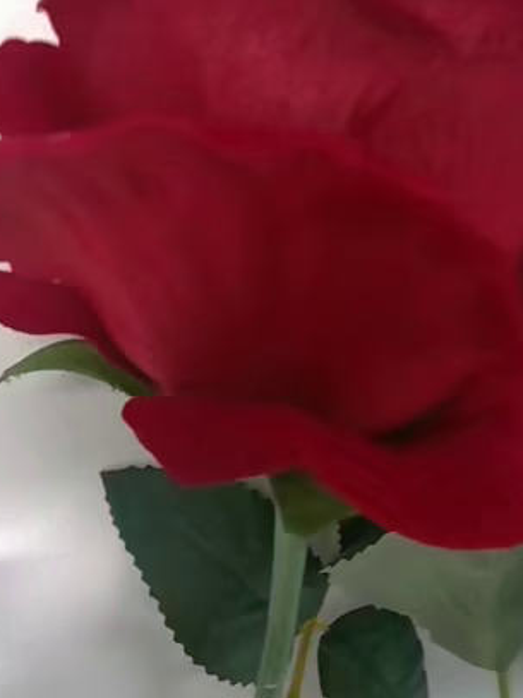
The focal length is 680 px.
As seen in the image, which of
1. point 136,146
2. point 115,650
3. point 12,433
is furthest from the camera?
point 115,650

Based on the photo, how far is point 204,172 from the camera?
0.060 m

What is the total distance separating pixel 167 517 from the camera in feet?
0.450

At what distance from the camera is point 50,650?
0.462 feet

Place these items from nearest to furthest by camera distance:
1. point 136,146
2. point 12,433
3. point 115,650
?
1. point 136,146
2. point 12,433
3. point 115,650

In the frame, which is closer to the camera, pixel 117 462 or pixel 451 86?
pixel 451 86

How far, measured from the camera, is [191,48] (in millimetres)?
61

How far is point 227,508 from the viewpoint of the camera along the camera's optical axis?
14.0 cm

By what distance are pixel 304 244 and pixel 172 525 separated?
0.090 m

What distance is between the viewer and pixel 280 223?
0.063 m

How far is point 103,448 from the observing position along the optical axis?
0.131m

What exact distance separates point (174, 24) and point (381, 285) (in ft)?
0.105

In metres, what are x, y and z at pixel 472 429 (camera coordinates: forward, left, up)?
(0.072, -0.022, -0.008)

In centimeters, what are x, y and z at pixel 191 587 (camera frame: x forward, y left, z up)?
(14.1, 1.4, -4.8)

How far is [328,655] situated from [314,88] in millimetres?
134

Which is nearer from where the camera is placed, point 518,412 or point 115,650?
point 518,412

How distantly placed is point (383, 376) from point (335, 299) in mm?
11

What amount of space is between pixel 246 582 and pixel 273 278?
0.310 ft

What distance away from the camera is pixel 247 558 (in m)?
0.143

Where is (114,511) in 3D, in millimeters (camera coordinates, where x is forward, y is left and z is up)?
(135, 29, -32)

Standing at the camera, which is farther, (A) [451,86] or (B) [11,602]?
(B) [11,602]

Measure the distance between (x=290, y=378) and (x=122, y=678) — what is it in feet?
0.346

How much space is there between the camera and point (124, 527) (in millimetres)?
136
